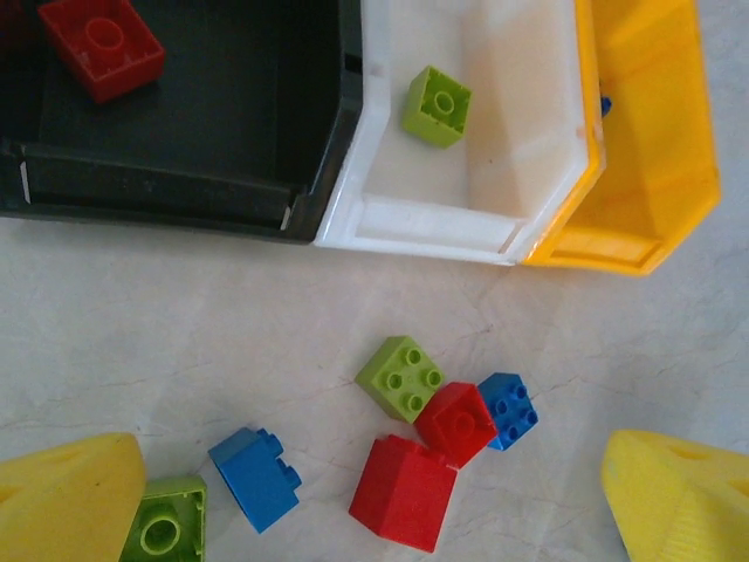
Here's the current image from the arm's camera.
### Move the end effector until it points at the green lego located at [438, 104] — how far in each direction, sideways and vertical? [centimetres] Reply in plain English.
4.0 centimetres right and 4.8 centimetres up to line up with the green lego located at [438, 104].

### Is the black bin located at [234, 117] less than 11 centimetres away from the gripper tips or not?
no

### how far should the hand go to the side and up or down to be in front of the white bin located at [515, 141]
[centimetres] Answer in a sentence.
8.2 centimetres right and 3.1 centimetres up should do it.

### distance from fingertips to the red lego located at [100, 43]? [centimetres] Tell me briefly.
Roughly 19.2 centimetres.

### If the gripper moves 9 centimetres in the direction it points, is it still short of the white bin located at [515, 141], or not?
yes

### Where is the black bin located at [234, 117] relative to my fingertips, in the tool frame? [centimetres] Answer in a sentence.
Using the gripper's own axes, the move from the fingertips to the black bin located at [234, 117] is 6.5 centimetres left, 4.7 centimetres up and 16.8 centimetres forward.

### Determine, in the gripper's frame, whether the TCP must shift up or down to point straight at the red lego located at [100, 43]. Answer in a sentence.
To aim directly at the red lego located at [100, 43], the end effector must shift, in its own frame, up.

